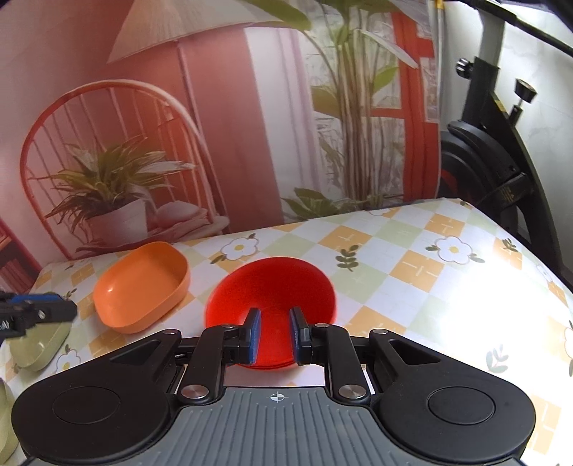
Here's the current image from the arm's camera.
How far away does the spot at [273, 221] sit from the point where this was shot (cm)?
Looks like 57.4 cm.

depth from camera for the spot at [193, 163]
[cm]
Around 45.8 cm.

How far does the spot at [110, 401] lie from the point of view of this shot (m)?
Depth: 0.046 m.

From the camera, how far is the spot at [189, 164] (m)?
I'd estimate 0.456 m.

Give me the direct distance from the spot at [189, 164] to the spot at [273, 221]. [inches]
I'd say 8.5 in.

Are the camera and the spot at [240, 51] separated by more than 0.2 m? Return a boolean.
true

